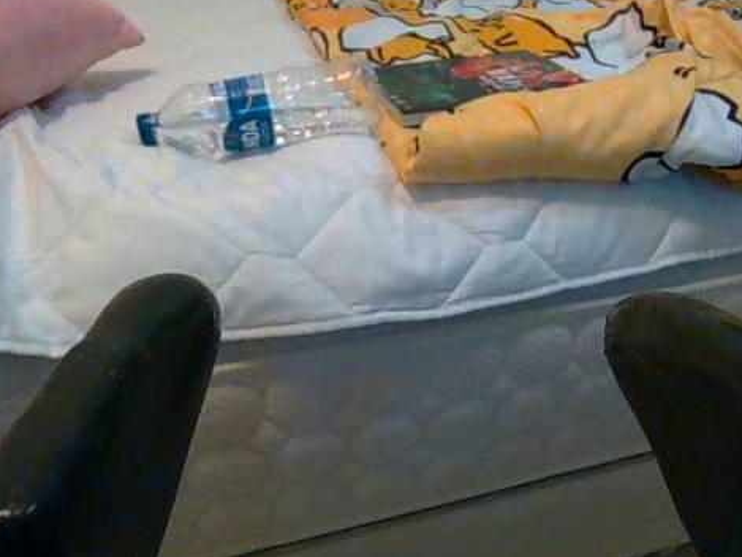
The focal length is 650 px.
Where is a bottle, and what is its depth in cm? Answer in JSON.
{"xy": [255, 116], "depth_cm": 53.0}
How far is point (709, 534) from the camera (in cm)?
7.9
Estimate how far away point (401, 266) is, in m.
0.467
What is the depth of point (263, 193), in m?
0.486
